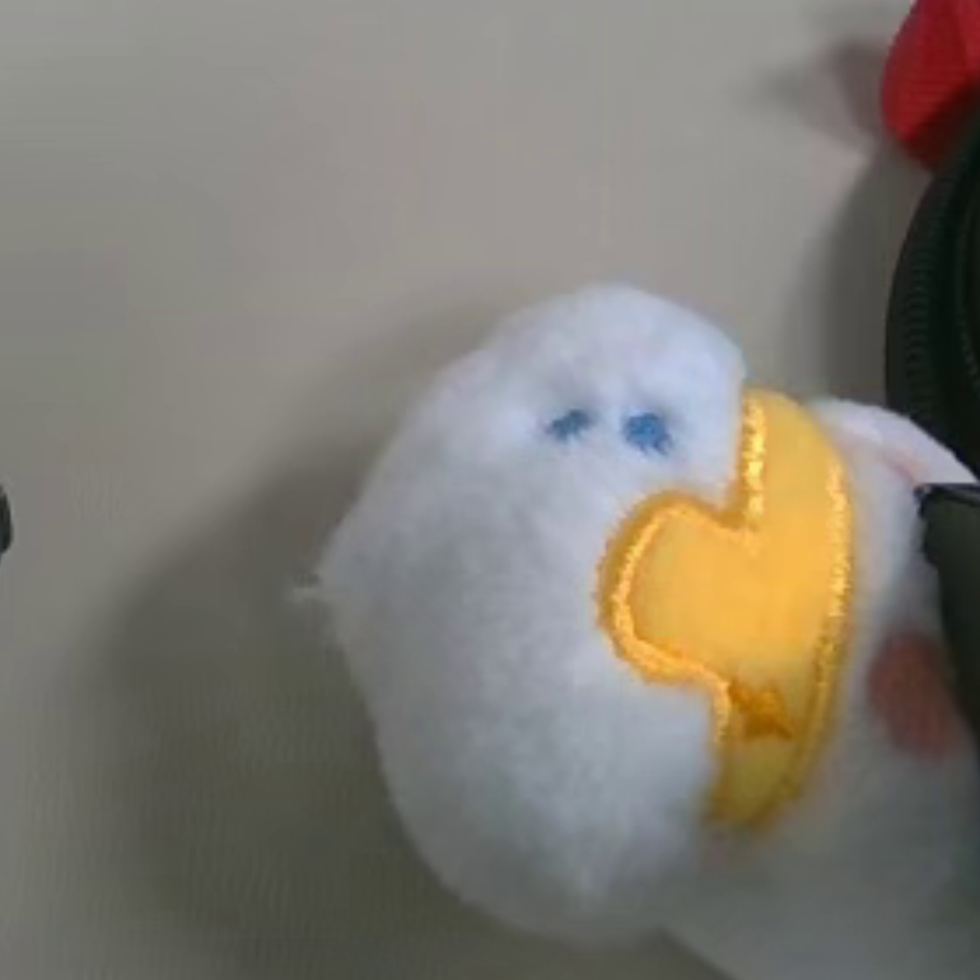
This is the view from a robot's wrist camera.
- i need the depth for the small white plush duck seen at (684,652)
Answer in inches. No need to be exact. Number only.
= 4
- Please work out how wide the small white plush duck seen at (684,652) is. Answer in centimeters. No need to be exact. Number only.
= 4
